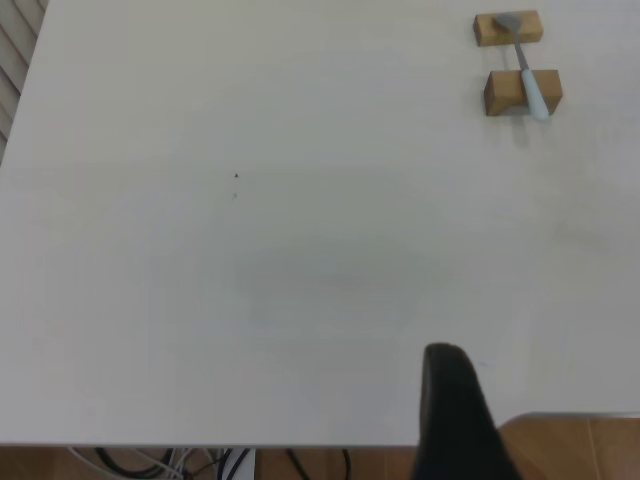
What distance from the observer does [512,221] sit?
0.52 m

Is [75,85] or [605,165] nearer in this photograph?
[605,165]

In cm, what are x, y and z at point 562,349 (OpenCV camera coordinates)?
(17.7, 7.7, 46.4)

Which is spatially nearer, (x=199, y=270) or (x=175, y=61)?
(x=199, y=270)

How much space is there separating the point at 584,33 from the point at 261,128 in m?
0.33

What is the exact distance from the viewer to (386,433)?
0.44 metres

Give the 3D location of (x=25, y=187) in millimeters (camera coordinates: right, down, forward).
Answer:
(-268, -53, 550)

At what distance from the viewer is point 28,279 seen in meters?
0.51

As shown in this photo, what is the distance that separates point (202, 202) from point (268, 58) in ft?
0.57

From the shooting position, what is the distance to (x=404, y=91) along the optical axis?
0.58m

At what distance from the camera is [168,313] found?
49.1 cm

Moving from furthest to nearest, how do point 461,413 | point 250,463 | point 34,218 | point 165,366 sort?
point 250,463
point 34,218
point 165,366
point 461,413

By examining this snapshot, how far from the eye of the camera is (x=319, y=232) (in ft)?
1.70

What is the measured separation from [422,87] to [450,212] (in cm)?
13.9

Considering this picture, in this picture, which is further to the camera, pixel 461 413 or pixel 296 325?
pixel 296 325

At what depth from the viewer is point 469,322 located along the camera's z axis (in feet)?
1.56

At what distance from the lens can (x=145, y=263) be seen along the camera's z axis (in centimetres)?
51.2

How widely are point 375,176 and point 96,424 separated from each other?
30.0cm

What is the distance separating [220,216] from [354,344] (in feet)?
0.53

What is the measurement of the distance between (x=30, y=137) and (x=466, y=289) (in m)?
0.42

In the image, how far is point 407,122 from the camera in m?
0.57

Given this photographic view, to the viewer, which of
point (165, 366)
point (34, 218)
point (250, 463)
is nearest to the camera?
point (165, 366)

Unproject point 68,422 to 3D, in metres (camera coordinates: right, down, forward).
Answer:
(-0.190, 0.129, 0.456)
